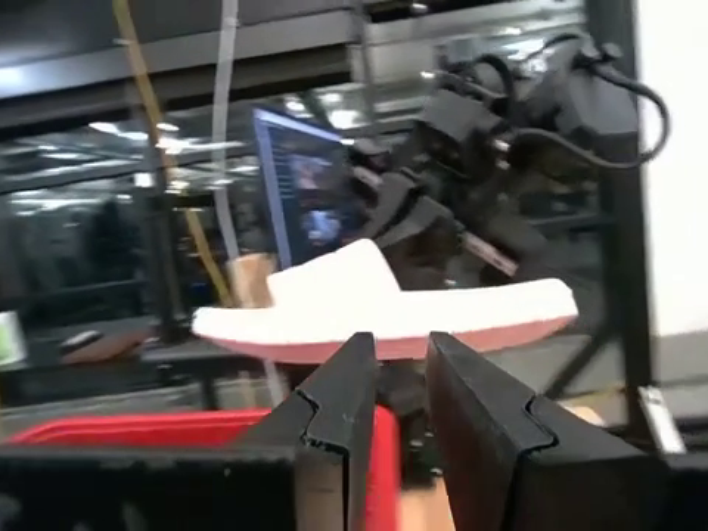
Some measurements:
In this image, the depth of the spot at pixel 278,64 is roughly 11 ft.
The spot at pixel 30,192 is at a depth of 12 ft.
The estimated depth of the spot at pixel 232,106 from the camera is 11 ft.
The spot at pixel 55,245 has a depth from the camera of 12 ft.
